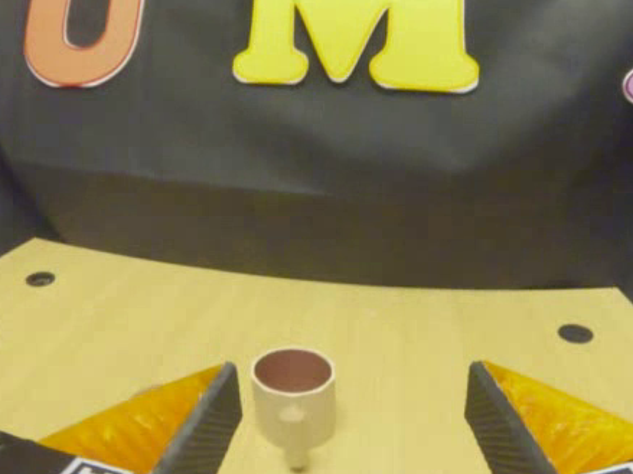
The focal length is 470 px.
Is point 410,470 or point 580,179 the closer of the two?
point 410,470

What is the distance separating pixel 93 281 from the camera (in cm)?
74.0

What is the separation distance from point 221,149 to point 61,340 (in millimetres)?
384

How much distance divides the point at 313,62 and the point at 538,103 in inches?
12.05

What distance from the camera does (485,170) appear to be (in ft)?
1.988

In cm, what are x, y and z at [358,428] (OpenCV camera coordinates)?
(3.8, 21.5, 43.4)

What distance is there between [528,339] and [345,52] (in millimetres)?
493

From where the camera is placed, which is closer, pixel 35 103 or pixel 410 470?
pixel 410 470

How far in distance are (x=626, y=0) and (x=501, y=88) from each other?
9.69 inches

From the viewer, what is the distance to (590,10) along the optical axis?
486 mm

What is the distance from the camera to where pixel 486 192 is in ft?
2.053

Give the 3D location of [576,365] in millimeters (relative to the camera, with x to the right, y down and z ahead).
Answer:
(310, 183, 498)

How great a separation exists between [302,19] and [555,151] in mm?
401

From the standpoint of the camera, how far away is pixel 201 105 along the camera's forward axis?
0.650 m

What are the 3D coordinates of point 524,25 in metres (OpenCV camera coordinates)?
(0.266, -0.309, 0.516)

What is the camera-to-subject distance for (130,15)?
62.7 centimetres

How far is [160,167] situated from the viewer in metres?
0.698

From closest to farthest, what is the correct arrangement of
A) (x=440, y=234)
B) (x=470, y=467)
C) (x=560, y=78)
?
(x=470, y=467)
(x=560, y=78)
(x=440, y=234)

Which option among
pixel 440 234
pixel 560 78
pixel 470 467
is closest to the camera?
pixel 470 467

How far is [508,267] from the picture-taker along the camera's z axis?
2.240 feet

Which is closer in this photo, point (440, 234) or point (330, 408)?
point (330, 408)

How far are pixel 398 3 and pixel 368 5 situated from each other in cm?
4.0

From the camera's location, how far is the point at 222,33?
60.7 cm
